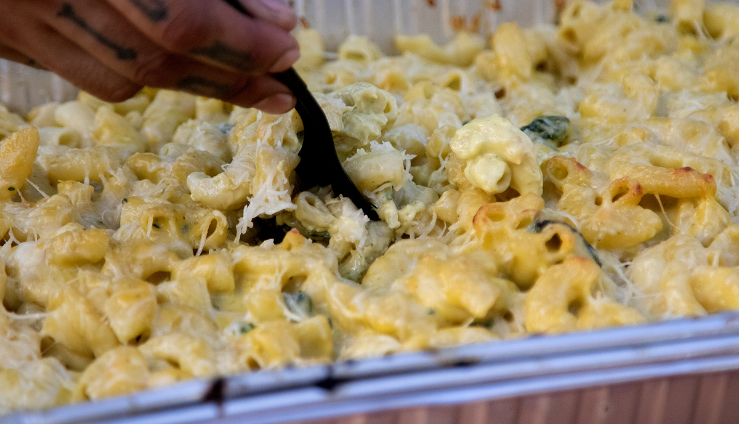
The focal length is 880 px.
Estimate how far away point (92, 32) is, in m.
0.239
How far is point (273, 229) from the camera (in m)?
0.319
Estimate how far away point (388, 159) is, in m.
0.308
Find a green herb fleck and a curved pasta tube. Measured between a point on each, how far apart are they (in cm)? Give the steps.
Green herb fleck: pixel (547, 128), depth ≈ 35.2 cm
Curved pasta tube: pixel (573, 301), depth ≈ 26.7 cm
Difference across the image ≈ 6.1 cm
Depth difference = 35.2 − 26.7 = 8.5 cm
Distance = √(difference across the image² + depth difference²) = √(6.1² + 8.5²) = 10.5 cm
